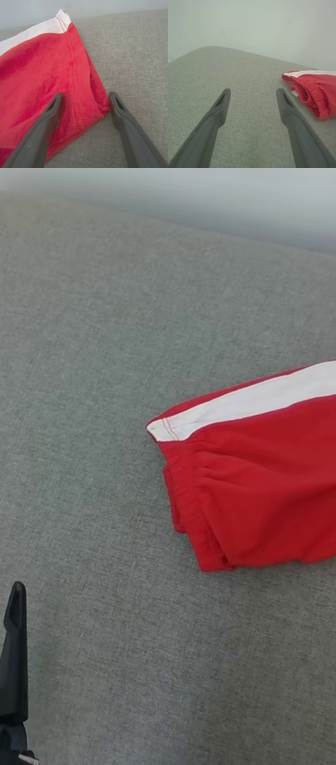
<question>What's the distance to the garment located at column 10, row 88 from the camera position?</question>
<answer>0.131 m</answer>
<question>What's the distance to the surface at column 117, row 92 from the camera position?</question>
<answer>0.096 m</answer>
<question>What's the distance to the surface at column 118, row 30 from the camera position?</question>
<answer>0.143 m</answer>
<question>What's the distance to the surface at column 165, row 130 from the camera position?</question>
<answer>0.070 m</answer>
<question>What's the distance to the surface at column 128, row 51 from the camera position?</question>
<answer>0.117 m</answer>
<question>What's the distance to the surface at column 109, row 19 from the camera position?</question>
<answer>0.165 m</answer>
<question>how far is the garment located at column 10, row 88 from the surface at column 118, row 30 in real life</question>
<answer>0.144 m</answer>
